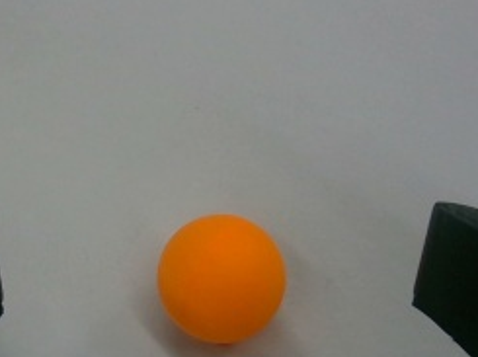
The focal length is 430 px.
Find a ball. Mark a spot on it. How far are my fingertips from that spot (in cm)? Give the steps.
Where the fingertips would meet: pixel (210, 250), depth ≈ 11.2 cm
Ball: pixel (223, 279), depth ≈ 12.2 cm
Ahead = object depth − fingertip depth = 12.2 − 11.2 = 1.0 cm
Right of the fingertips ≈ 0.5 cm
Down from the fingertips ≈ 0.9 cm
Distance = √(ahead² + right² + down²) = √(1.0² + 0.5² + 0.9²) = 1.4 cm
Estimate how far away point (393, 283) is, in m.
0.150
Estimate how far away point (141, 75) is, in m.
0.219
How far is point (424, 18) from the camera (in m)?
0.224
